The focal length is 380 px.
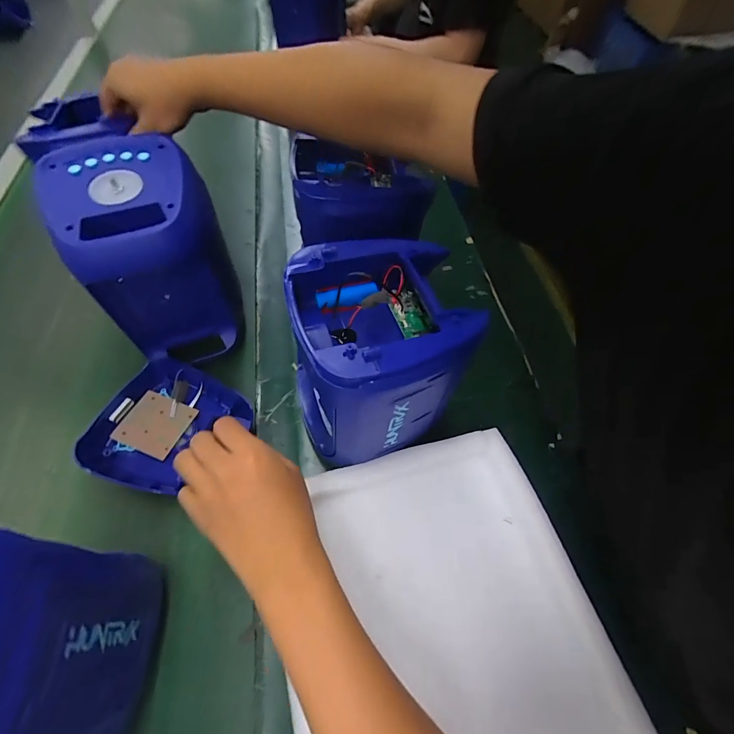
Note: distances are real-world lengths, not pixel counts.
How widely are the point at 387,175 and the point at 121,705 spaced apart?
623 mm

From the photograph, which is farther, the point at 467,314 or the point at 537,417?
the point at 537,417

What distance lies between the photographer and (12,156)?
19.40 inches

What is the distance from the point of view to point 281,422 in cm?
51.2

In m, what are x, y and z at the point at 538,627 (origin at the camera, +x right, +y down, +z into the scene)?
(0.174, 0.265, 0.383)

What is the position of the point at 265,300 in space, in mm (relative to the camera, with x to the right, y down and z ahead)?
(-170, -111, 635)

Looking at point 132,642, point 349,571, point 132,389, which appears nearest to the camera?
point 132,642

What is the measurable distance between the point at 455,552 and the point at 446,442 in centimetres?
12.1

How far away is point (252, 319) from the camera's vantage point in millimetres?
631

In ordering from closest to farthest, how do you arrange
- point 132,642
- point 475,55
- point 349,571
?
point 132,642, point 349,571, point 475,55

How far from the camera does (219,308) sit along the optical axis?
0.53 m

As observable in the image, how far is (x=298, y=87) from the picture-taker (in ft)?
1.21

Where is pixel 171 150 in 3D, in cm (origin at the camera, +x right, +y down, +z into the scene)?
(-22.5, -24.8, 43.8)

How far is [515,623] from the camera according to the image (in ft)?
1.27

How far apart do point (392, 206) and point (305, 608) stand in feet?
1.32

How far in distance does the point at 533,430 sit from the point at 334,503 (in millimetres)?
287

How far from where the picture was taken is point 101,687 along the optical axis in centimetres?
28.2

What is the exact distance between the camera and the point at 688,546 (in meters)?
0.41

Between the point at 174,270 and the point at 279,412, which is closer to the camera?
the point at 174,270

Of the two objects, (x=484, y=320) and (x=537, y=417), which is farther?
(x=537, y=417)

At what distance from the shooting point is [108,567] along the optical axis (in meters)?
0.32

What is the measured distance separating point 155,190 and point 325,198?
0.18 meters

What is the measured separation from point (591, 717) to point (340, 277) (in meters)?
0.47
